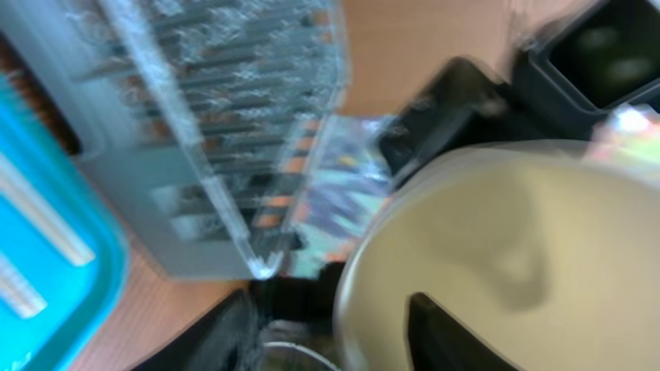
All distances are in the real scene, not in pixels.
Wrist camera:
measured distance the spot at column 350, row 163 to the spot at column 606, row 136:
84.4 centimeters.
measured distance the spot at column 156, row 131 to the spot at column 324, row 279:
28.9 centimeters.
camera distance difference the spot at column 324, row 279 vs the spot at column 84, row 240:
19.0 centimeters.
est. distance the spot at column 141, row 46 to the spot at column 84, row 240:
15.6 centimeters.
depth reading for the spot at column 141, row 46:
17.9 centimeters.
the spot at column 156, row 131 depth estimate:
21.7 centimeters.
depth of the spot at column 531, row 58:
16.0 centimeters.
